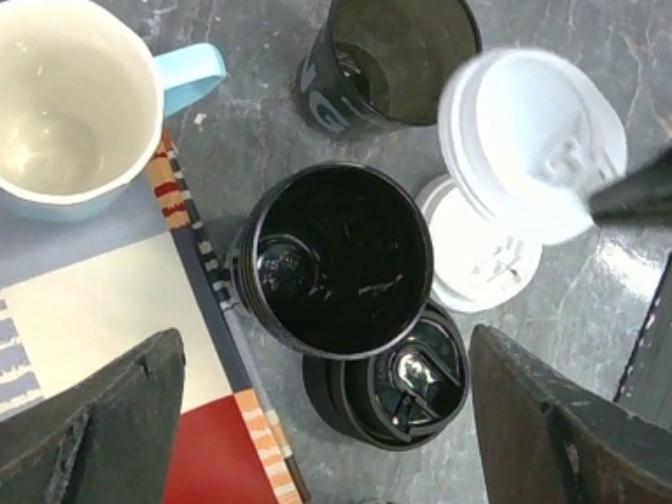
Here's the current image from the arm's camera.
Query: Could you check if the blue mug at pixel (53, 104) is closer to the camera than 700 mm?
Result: Yes.
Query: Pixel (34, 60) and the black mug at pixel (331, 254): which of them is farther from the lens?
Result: The black mug at pixel (331, 254).
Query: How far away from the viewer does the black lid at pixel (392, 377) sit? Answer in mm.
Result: 372 mm.
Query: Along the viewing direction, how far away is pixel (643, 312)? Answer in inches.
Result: 20.4 in.
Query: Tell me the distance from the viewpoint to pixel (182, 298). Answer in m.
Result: 0.381 m.
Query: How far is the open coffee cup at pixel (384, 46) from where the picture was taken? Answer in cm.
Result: 41.8 cm.
